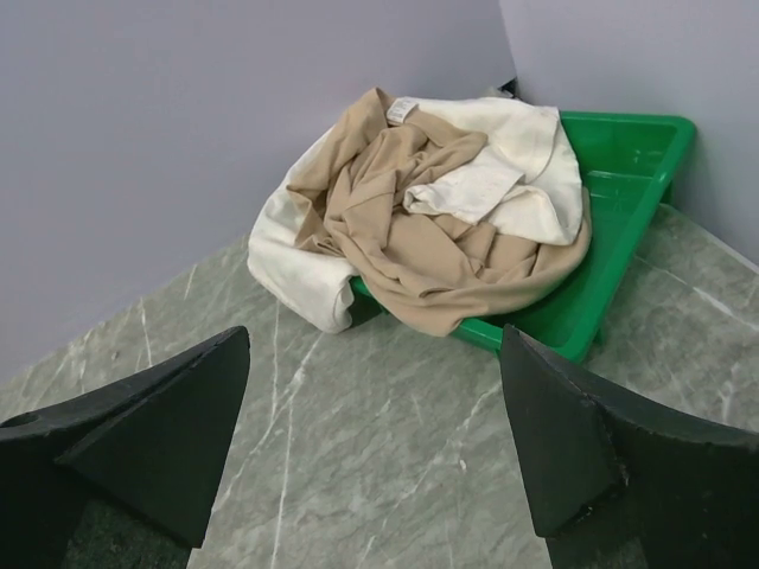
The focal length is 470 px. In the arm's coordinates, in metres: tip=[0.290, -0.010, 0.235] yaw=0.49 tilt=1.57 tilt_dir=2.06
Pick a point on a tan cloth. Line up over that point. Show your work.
Tan cloth: pixel (441, 269)
Going straight down, the gripper lands at: (524, 511)
Gap right in the image: about -0.027 m
Gap up in the image: about 0.177 m
Image right, in the arm's axes = (cos(yaw), sin(yaw)) = (cos(0.49), sin(0.49)) = (0.882, 0.471)
Image up, in the arm's axes = (-sin(yaw), cos(yaw)) = (-0.471, 0.882)
Move = gap right * image right + gap up * image up = -0.027 * (0.882, 0.471) + 0.177 * (-0.471, 0.882) = (-0.107, 0.143) m
Target = tip + move = (0.290, -0.010) + (-0.107, 0.143) = (0.183, 0.133) m
Distance to move = sqrt((-0.107)^2 + 0.143^2) = 0.179 m
Lined up already (within 0.02 m)? 0.179 >= 0.02, so no
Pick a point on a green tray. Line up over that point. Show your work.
Green tray: pixel (631, 154)
Going straight down, the gripper lands at: (524, 511)
Gap right in the image: about 0.150 m
Gap up in the image: about 0.277 m
Image right, in the arm's axes = (cos(yaw), sin(yaw)) = (cos(0.49), sin(0.49)) = (0.882, 0.471)
Image up, in the arm's axes = (-sin(yaw), cos(yaw)) = (-0.471, 0.882)
Move = gap right * image right + gap up * image up = 0.150 * (0.882, 0.471) + 0.277 * (-0.471, 0.882) = (0.002, 0.315) m
Target = tip + move = (0.290, -0.010) + (0.002, 0.315) = (0.292, 0.305) m
Distance to move = sqrt(0.002^2 + 0.315^2) = 0.315 m
Lined up already (within 0.02 m)? 0.315 >= 0.02, so no
